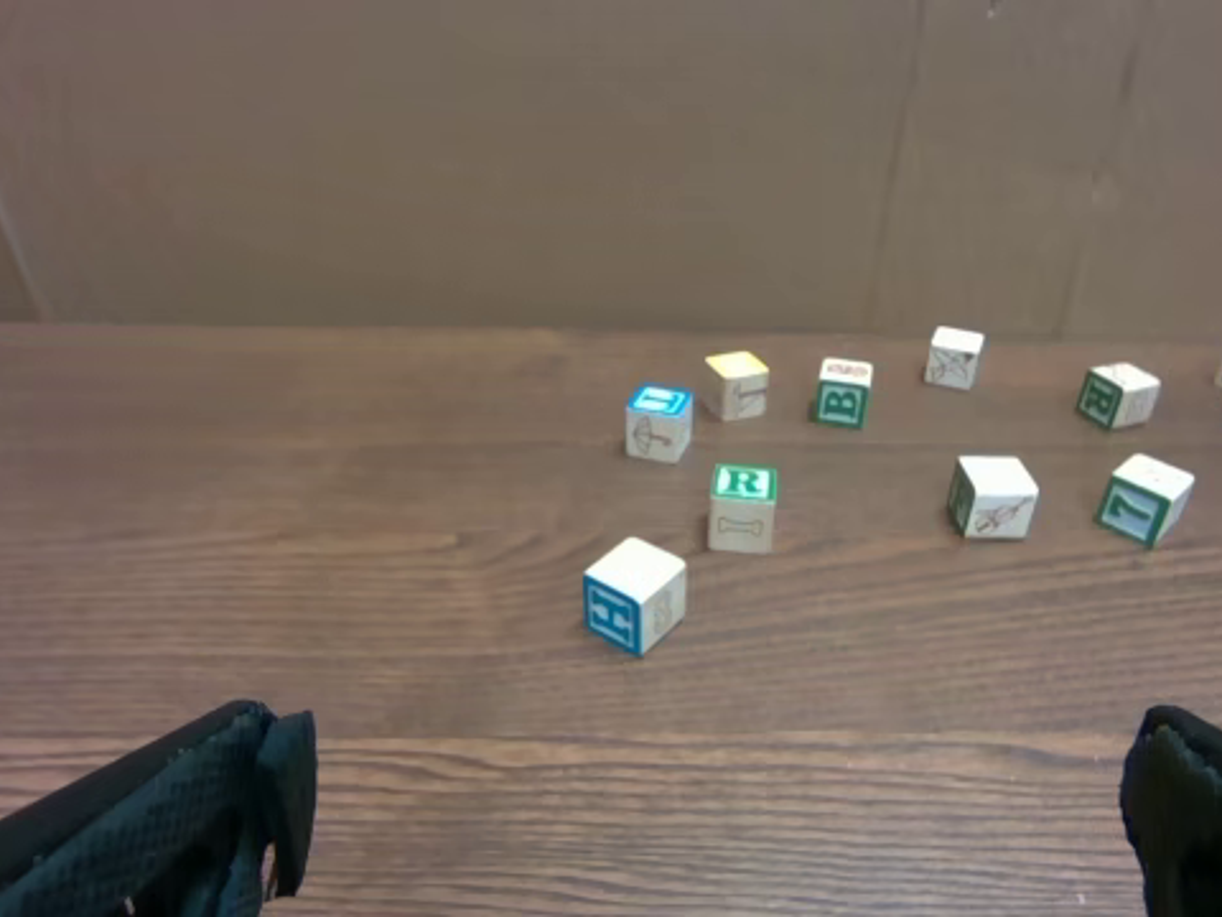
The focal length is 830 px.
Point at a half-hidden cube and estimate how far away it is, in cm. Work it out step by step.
Position in the image: (1146, 497)
Edge pixels: (1129, 535), (1160, 462)
Apparent size = √((1160 - 1129)² + (535 - 462)²) = 79 px
Real size ≈ 4.0 cm
Depth = focal length × real size / apparent size = 830 × 4.0 / 79 = 42.0 cm
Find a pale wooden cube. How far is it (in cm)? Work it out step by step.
Position in the image: (637, 576)
Edge pixels: (587, 571), (680, 618)
Apparent size = √((680 - 587)² + (618 - 571)²) = 104 px
Real size ≈ 4.4 cm
Depth = focal length × real size / apparent size = 830 × 4.4 / 104 = 35.1 cm
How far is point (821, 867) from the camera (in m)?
0.257
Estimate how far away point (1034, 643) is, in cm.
34.5
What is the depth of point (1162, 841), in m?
0.088
